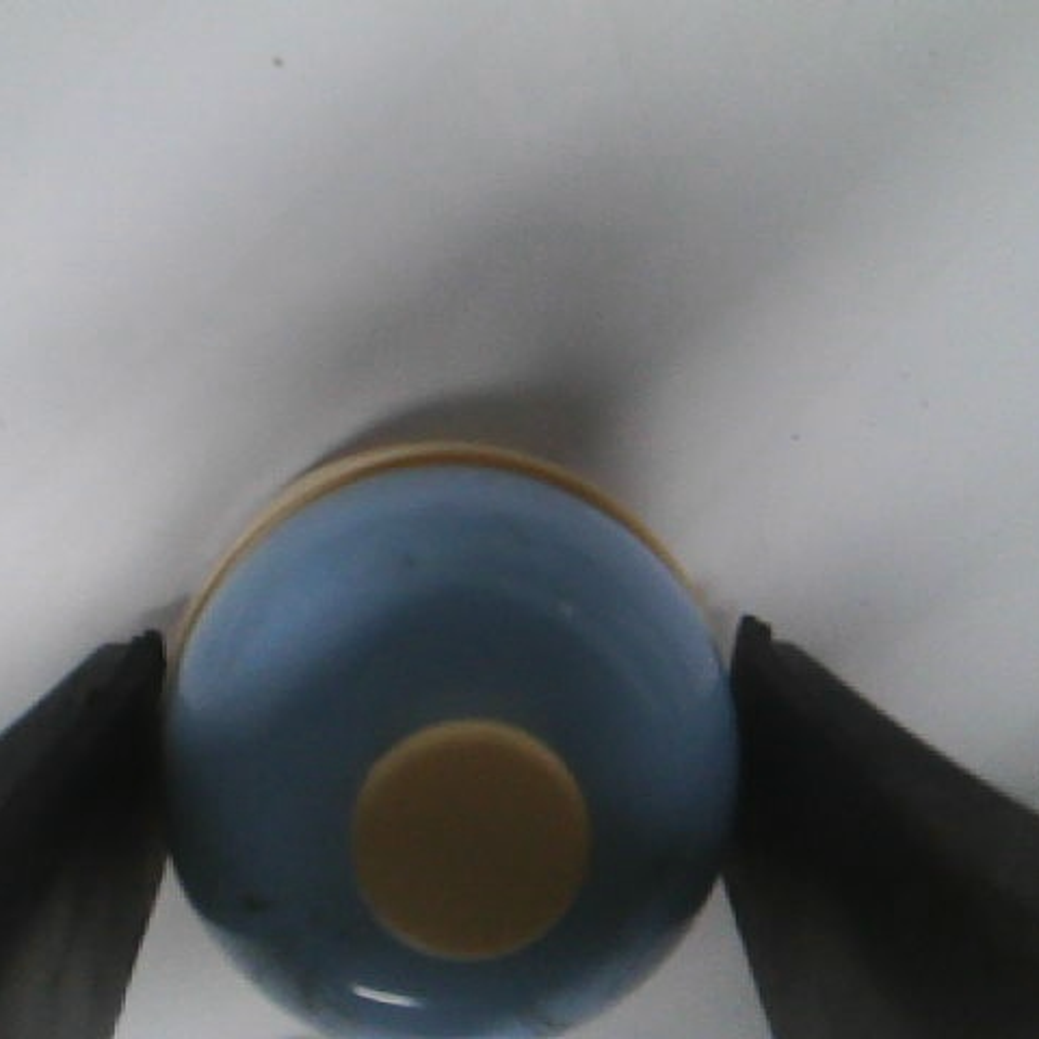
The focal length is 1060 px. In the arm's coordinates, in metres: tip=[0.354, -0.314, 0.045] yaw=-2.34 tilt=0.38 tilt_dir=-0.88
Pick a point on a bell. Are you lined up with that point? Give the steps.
Bell: pixel (401, 626)
Spot straight below the gripper: (441, 779)
Error right in the image: about -0.005 m
Error up in the image: about 0.020 m
Image right, in the arm's axes = (cos(yaw), sin(yaw)) = (cos(-2.34), sin(-2.34)) = (-0.696, -0.718)
Image up, in the arm's axes = (-sin(yaw), cos(yaw)) = (0.718, -0.696)
Move = error right * image right + error up * image up = -0.005 * (-0.696, -0.718) + 0.020 * (0.718, -0.696) = (0.018, -0.010) m
Target = tip + move = (0.354, -0.314) + (0.018, -0.010) = (0.372, -0.324) m
Length of the move = sqrt(0.018^2 + (-0.010)^2) = 0.021 m
Lined up (within 0.02 m)? 0.021 >= 0.02, so no
